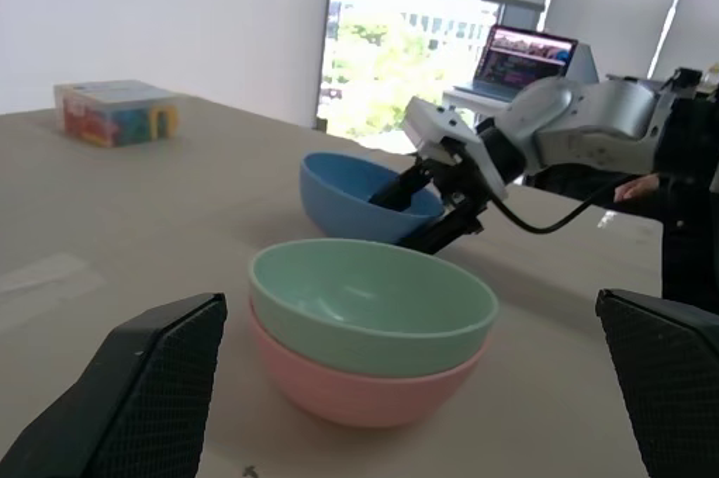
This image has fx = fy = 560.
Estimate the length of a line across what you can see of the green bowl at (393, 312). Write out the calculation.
True size ≈ 11.6 cm
Endpoints: (252, 287), (488, 330)
Apparent size = sqrt((488 - 252)^2 + (330 - 287)^2) = 240 px
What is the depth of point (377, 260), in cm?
36.5
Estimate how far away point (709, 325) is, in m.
0.075
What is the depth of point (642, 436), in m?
0.087
